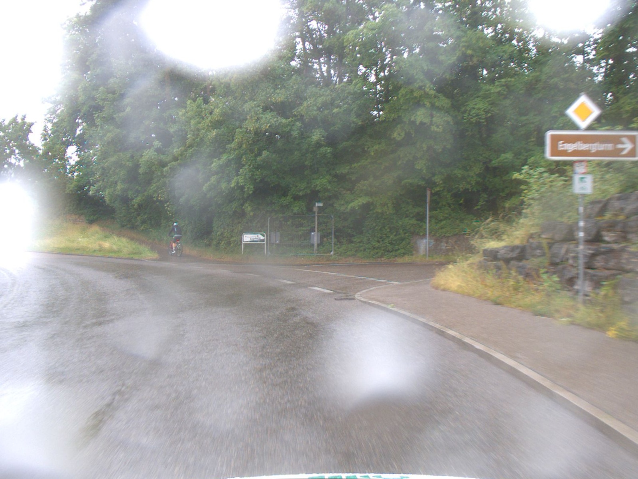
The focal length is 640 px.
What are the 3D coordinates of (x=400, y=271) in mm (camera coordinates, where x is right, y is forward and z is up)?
(2940, 23218, -1093)

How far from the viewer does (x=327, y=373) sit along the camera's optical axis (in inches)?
278

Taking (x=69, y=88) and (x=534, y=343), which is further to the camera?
(x=69, y=88)

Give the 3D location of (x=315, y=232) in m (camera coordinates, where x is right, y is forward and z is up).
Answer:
(-0.15, 30.58, 0.31)

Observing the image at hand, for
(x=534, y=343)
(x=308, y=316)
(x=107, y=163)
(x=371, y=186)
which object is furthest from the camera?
(x=107, y=163)

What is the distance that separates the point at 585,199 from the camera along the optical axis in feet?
41.7

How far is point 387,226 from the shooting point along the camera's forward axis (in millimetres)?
29303

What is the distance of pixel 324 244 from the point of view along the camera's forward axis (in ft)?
101

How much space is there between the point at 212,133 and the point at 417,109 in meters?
10.3

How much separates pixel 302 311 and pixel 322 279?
7.68 m

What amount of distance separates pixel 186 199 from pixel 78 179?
64.2ft

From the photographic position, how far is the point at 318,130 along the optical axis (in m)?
31.3

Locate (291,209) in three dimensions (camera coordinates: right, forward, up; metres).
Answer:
(-1.32, 30.81, 1.36)

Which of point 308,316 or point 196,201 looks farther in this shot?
point 196,201

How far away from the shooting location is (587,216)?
40.0 ft

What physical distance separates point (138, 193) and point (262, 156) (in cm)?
1838

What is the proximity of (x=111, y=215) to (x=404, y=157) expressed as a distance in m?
32.4

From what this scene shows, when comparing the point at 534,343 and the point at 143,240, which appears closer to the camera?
the point at 534,343

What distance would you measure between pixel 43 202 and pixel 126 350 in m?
55.8

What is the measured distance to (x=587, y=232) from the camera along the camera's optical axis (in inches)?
450

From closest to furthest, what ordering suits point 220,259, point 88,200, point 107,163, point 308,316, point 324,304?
point 308,316
point 324,304
point 220,259
point 107,163
point 88,200

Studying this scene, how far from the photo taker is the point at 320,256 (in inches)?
1190

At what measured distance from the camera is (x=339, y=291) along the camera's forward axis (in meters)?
16.4
